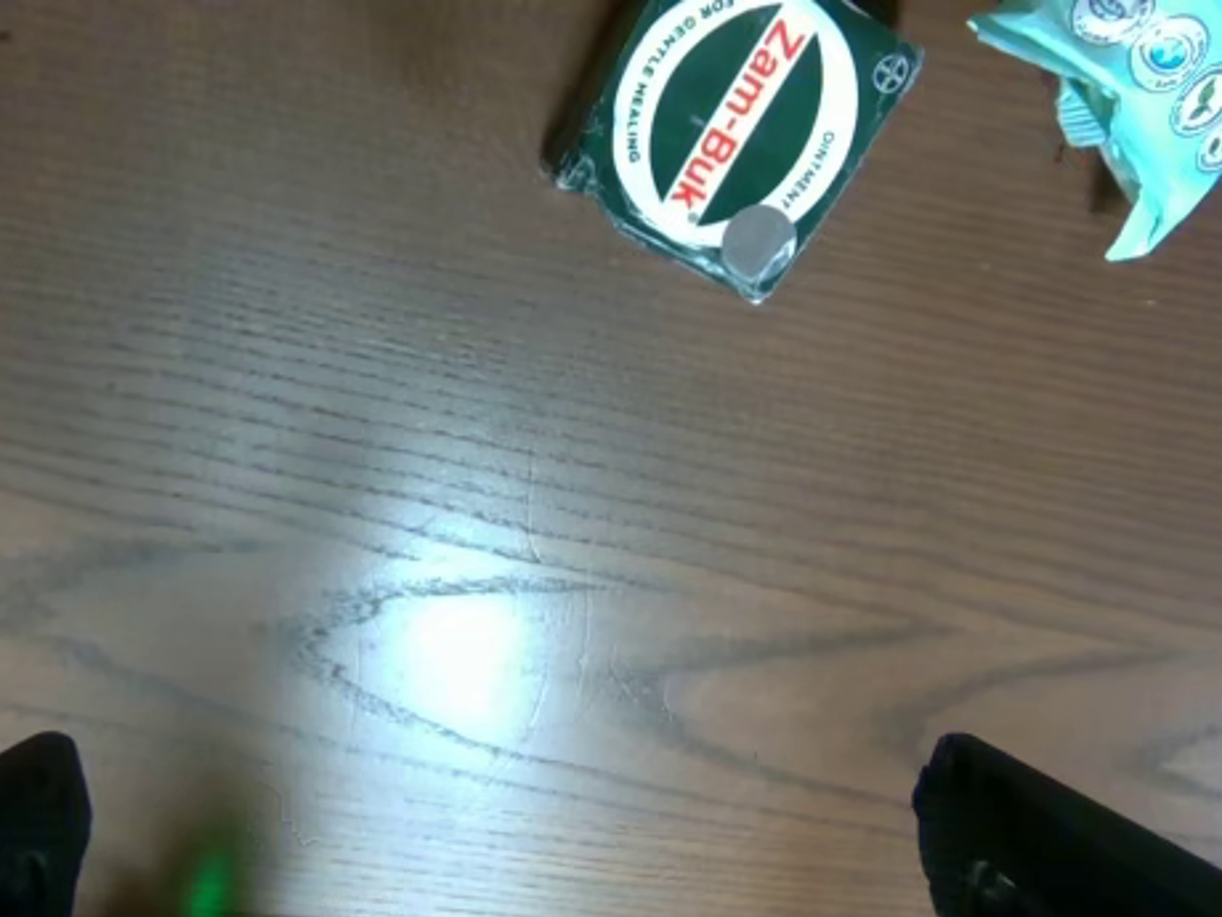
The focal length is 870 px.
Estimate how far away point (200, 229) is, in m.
0.222
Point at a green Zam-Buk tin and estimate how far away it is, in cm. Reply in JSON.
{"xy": [750, 91], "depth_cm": 18.7}
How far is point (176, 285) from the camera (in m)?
0.228
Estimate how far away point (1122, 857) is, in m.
0.066
